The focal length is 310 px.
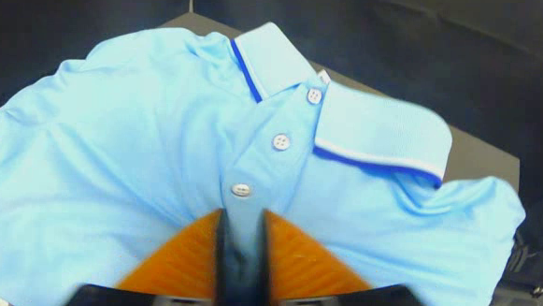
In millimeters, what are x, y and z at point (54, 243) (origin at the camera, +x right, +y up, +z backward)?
(-102, -58, -117)

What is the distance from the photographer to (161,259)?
10.0 centimetres

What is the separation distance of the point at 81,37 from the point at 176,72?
22.98 inches

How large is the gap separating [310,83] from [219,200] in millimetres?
103

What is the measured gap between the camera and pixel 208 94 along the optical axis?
0.626 ft

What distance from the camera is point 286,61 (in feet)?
0.67

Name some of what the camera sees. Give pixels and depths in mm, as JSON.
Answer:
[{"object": "light blue shirt", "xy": [129, 160], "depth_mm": 158}]

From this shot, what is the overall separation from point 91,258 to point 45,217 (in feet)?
0.12

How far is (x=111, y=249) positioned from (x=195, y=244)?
0.150ft

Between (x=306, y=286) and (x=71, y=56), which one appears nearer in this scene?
(x=306, y=286)

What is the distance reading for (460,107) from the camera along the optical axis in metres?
0.69

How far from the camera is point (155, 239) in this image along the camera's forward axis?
0.13 m

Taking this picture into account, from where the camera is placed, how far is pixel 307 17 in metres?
0.67

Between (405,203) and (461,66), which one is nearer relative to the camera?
(405,203)

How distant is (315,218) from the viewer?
0.15 meters

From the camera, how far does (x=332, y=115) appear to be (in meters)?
0.18

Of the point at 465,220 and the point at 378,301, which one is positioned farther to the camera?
the point at 465,220

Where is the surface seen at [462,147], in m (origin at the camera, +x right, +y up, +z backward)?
(0.157, -0.003, -0.218)
